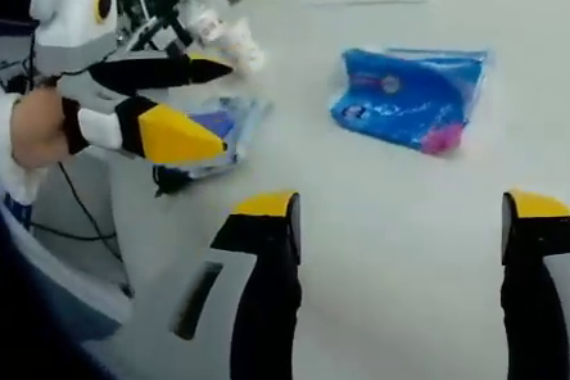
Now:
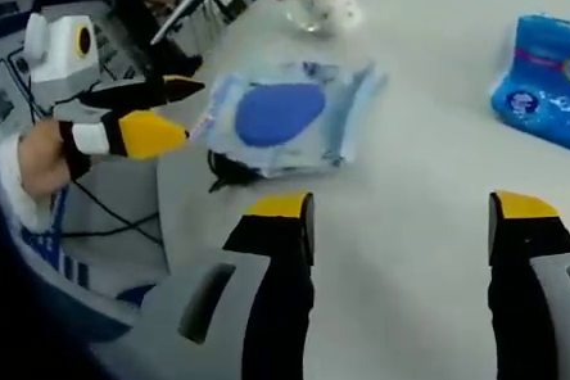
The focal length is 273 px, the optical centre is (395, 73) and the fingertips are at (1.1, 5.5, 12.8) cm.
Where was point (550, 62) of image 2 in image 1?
[372, 80]
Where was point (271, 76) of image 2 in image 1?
[197, 108]
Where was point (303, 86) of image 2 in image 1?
[218, 114]
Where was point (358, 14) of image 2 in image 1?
[261, 57]
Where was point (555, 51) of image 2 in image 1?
[375, 73]
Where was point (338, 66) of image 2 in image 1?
[242, 98]
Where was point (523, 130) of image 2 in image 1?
[354, 131]
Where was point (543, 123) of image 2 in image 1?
[366, 125]
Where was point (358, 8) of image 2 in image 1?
[261, 52]
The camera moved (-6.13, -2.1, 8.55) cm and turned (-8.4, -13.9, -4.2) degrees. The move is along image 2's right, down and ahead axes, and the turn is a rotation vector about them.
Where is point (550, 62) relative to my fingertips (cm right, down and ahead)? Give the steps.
Same point in image 1: (372, 80)
Lens distortion: too large to triangulate
Depth by eye ≈ 15.7 cm
Right of the camera ≈ 10.1 cm
Down from the camera ≈ -0.7 cm
Offset = (right, down, depth) - fingertips = (10.1, -0.7, 15.7) - (1.1, 5.5, 12.8) = (9.0, -6.2, 2.9) cm
Between the fingers? no
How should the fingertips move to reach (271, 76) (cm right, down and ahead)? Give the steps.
Same point in image 1: (197, 108)
Lens distortion: too large to triangulate
Depth by eye ≈ 28.0 cm
Right of the camera ≈ -13.7 cm
Down from the camera ≈ 0.4 cm
Offset = (right, down, depth) - fingertips = (-13.7, 0.4, 28.0) - (1.1, 5.5, 12.8) = (-14.8, -5.1, 15.2) cm
Between the fingers? no
